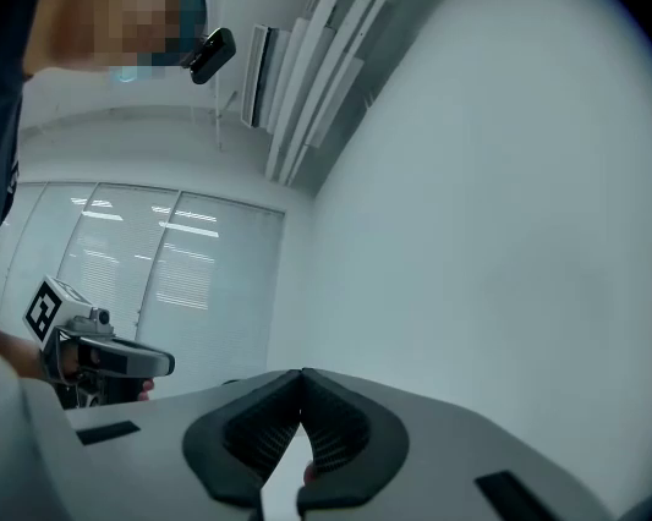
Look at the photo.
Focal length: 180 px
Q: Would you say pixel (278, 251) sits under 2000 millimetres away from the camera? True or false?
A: true
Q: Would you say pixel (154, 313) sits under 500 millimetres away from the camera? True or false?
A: false
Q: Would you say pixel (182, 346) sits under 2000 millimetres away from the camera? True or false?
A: true
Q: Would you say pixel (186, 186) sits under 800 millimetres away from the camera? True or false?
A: false
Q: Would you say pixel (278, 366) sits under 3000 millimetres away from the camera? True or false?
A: true
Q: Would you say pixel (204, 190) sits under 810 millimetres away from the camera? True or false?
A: false
